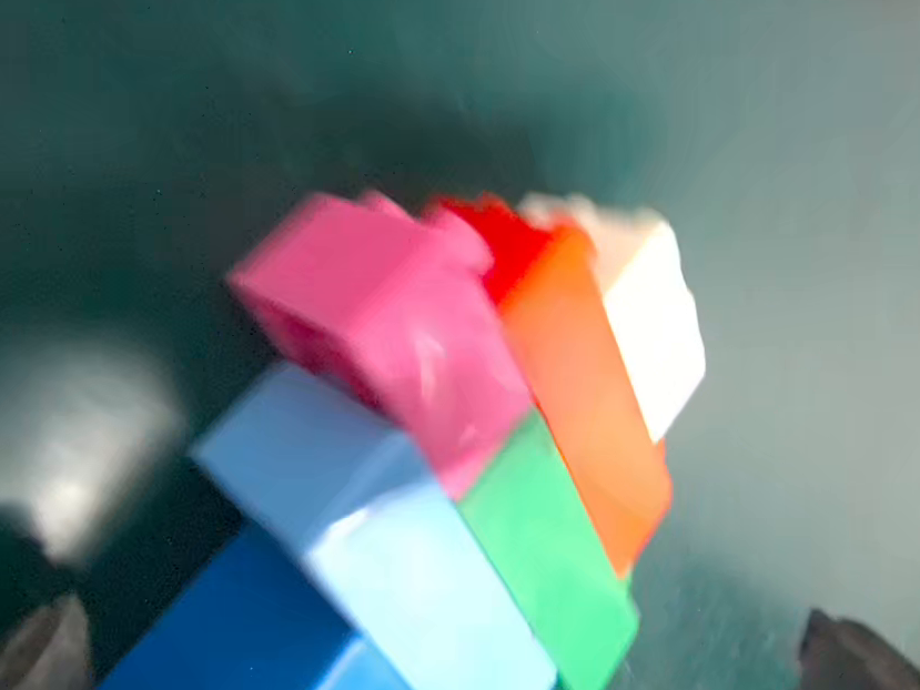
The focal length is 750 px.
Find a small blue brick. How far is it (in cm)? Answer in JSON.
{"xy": [304, 457], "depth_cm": 9.8}
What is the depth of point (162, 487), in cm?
10.8
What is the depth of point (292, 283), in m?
0.104
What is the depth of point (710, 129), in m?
0.188
